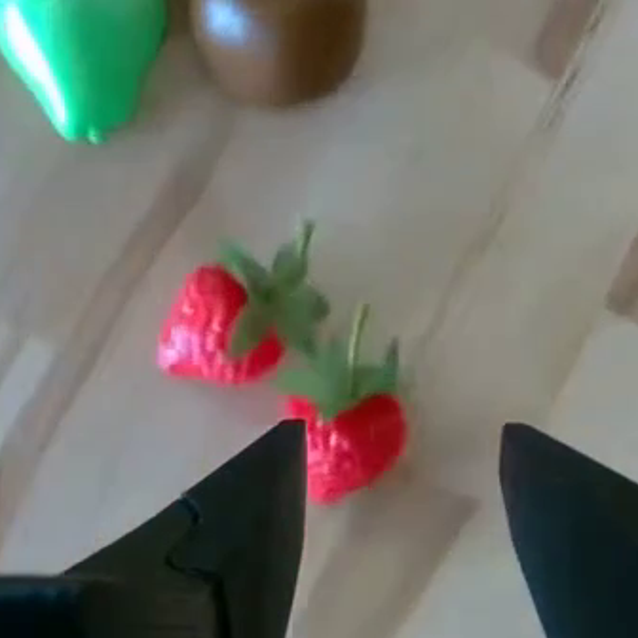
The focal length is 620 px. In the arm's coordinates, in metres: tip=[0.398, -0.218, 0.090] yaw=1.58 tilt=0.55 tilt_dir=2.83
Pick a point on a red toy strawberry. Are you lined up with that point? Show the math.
Red toy strawberry: pixel (247, 310)
Where the gripper would land: (351, 453)
Gap right in the picture ~ -0.026 m
Gap up in the picture ~ 0.033 m
Picture right, in the arm's axes = (cos(yaw), sin(yaw)) = (cos(1.58), sin(1.58)) = (-0.009, 1.000)
Picture up, in the arm's axes = (-sin(yaw), cos(yaw)) = (-1.000, -0.009)
Move = gap right * picture right + gap up * picture up = -0.026 * (-0.009, 1.000) + 0.033 * (-1.000, -0.009) = (-0.033, -0.026) m
Goal = tip + move = (0.398, -0.218) + (-0.033, -0.026) = (0.365, -0.244) m
Length of the move = sqrt((-0.033)**2 + (-0.026)**2) = 0.042 m
Lined up (within 0.02 m)? 0.042 >= 0.02, so no
